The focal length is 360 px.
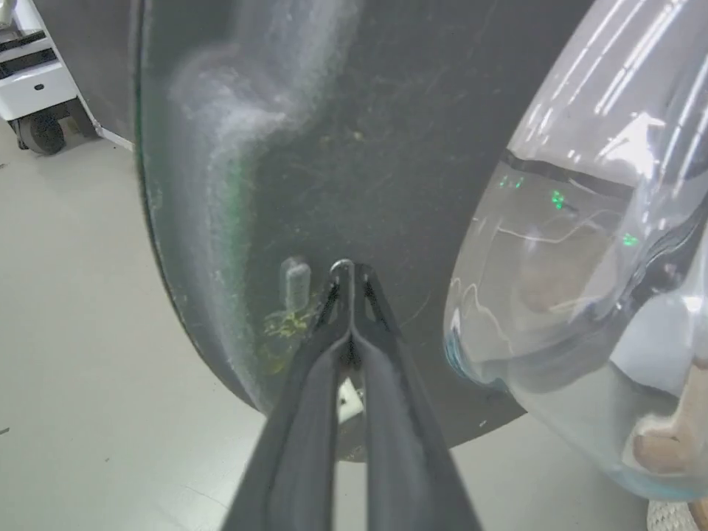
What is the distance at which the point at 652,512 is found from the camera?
1.460 feet

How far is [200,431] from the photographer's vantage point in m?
0.57

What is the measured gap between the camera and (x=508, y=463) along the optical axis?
53.4 cm

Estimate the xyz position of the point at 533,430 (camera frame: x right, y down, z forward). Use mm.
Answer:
(281, 259, 560)

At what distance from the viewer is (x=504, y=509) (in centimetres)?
49.4

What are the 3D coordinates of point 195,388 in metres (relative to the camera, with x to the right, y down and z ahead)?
(-0.271, 0.210, 0.620)

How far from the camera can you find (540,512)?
483mm

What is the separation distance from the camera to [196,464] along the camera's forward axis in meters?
0.55

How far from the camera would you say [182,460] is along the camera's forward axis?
21.72 inches

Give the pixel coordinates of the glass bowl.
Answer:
(629,294)

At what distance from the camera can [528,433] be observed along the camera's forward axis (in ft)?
1.83
